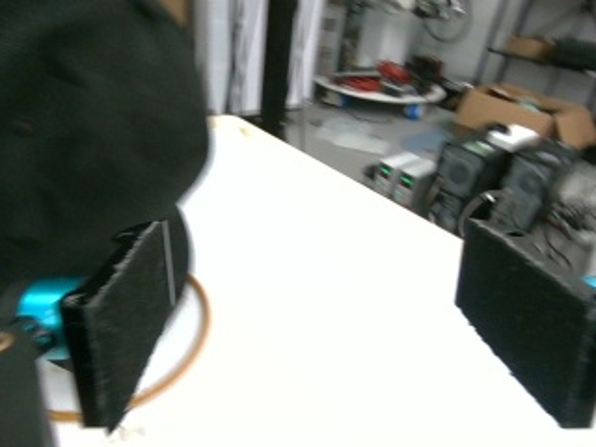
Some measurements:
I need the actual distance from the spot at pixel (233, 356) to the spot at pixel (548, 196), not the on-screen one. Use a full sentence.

The spot at pixel (233, 356) and the spot at pixel (548, 196) sit about 165.8 centimeters from each other.

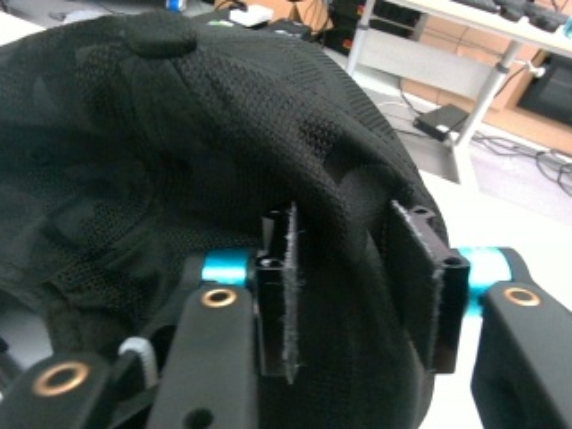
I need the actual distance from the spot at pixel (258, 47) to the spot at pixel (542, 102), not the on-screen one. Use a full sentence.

The spot at pixel (258, 47) and the spot at pixel (542, 102) sit about 267.3 centimeters from each other.

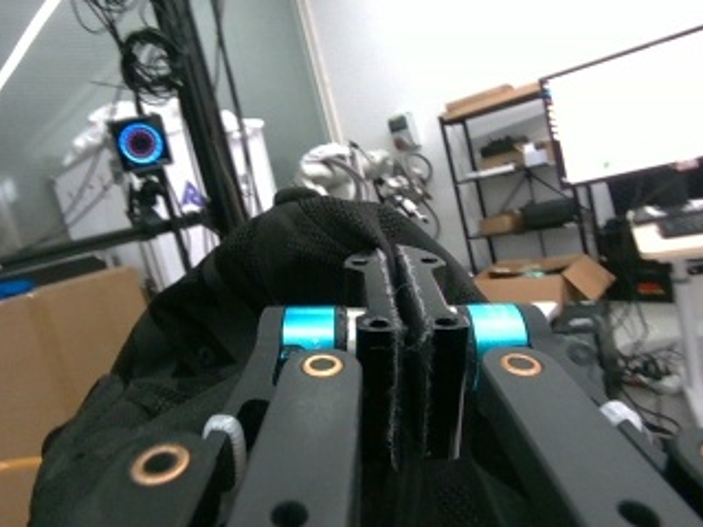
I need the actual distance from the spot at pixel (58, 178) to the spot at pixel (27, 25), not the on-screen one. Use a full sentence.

The spot at pixel (58, 178) and the spot at pixel (27, 25) sit about 75.6 centimeters from each other.

